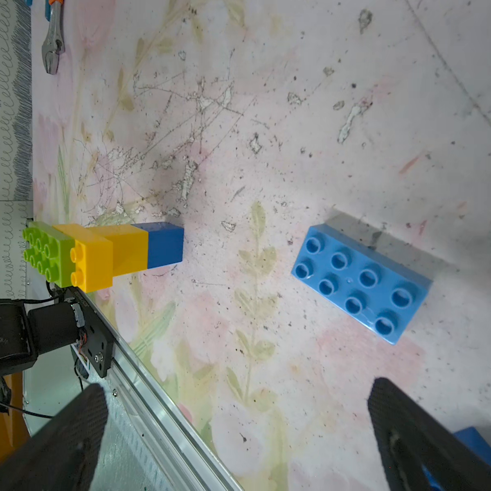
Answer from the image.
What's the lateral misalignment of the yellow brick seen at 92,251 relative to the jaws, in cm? 9.8 centimeters left, roughly.
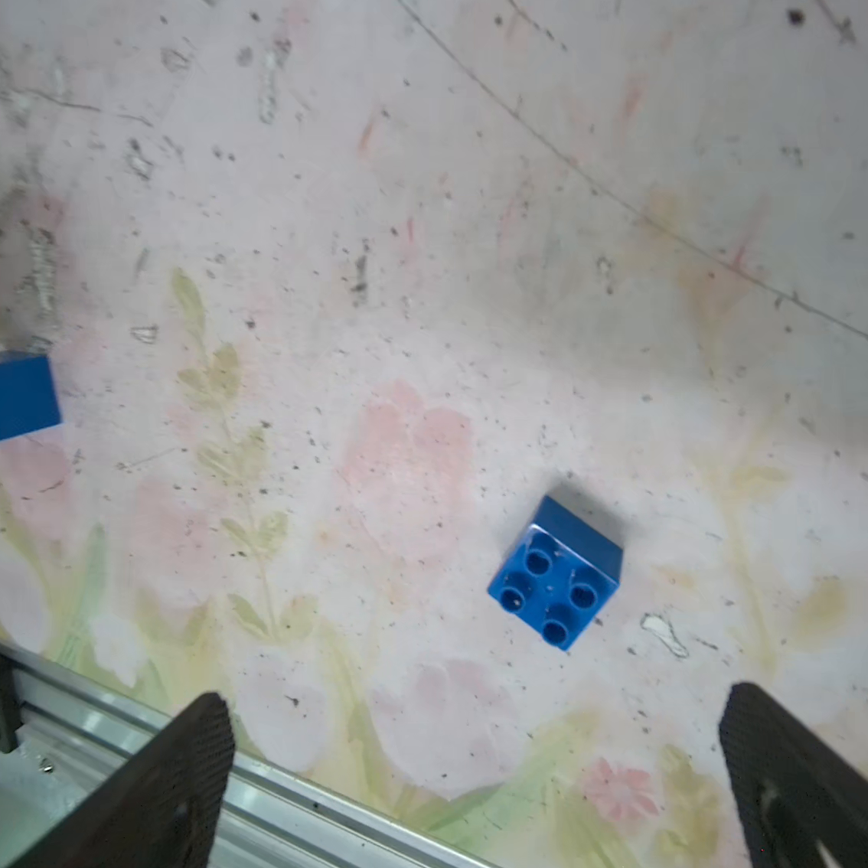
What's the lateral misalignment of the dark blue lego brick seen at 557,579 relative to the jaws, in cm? 2.6 centimeters right, roughly.
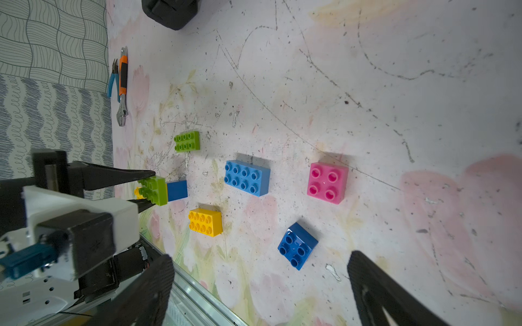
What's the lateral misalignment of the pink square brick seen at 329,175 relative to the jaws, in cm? 6.5 centimeters right, roughly.
